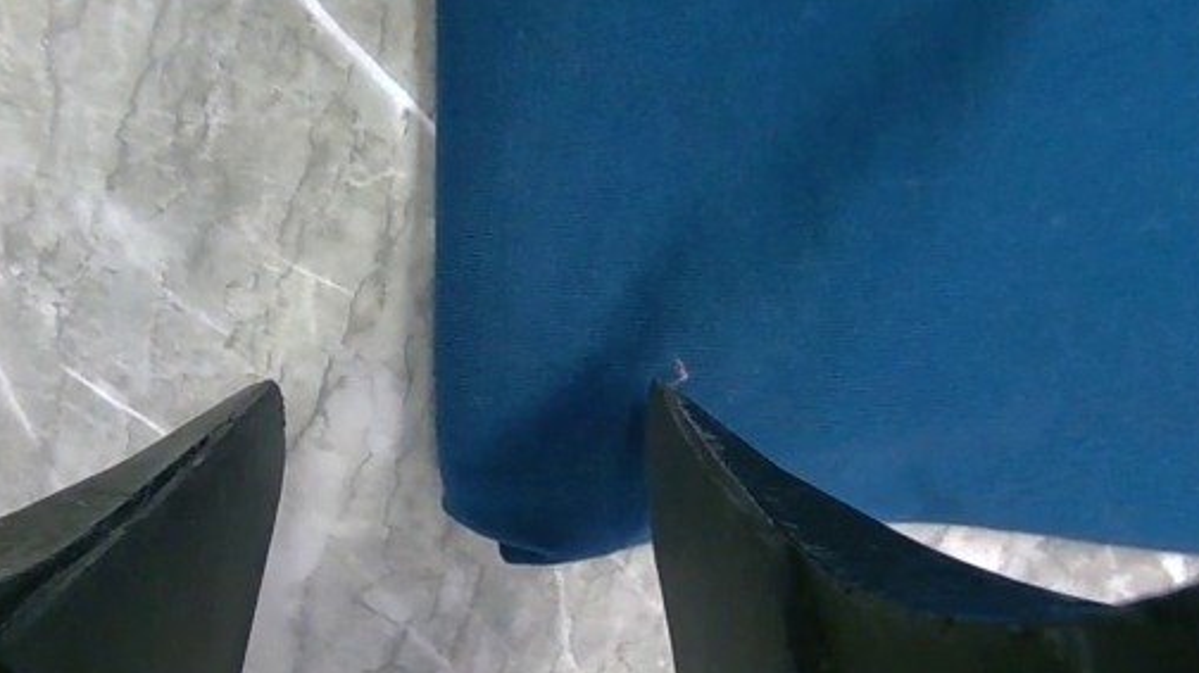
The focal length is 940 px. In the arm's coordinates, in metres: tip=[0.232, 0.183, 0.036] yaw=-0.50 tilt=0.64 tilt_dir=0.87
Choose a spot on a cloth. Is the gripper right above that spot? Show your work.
Cloth: pixel (836, 29)
Where the gripper would land: (447, 367)
Error right in the picture ≈ 0.069 m
Error up in the picture ≈ 0.059 m
Picture right, in the arm's axes = (cos(yaw), sin(yaw)) = (cos(-0.50), sin(-0.50)) = (0.878, -0.479)
Picture up, in the arm's axes = (-sin(yaw), cos(yaw)) = (0.479, 0.878)
Move = error right × picture right + error up × picture up = 0.069 × (0.878, -0.479) + 0.059 × (0.479, 0.878) = (0.089, 0.019) m
Goal = tip + move = (0.232, 0.183) + (0.089, 0.019) = (0.321, 0.202) m
Distance to move = √(0.089² + 0.019²) = 0.091 m
Lined up (within 0.02 m)? 0.091 ≥ 0.02, so no
